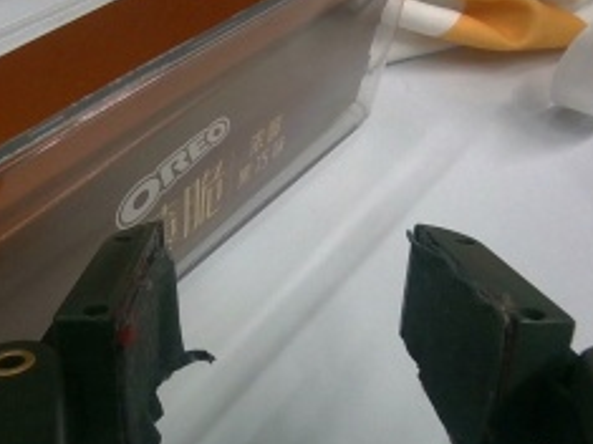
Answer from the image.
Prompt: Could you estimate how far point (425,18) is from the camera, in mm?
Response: 243

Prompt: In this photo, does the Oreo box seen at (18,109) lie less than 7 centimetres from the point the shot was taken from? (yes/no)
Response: No.

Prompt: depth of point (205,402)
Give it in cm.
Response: 14.4

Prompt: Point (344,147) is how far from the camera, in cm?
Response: 21.9

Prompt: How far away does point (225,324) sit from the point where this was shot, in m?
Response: 0.161

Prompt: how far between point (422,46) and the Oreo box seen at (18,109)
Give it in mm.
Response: 189

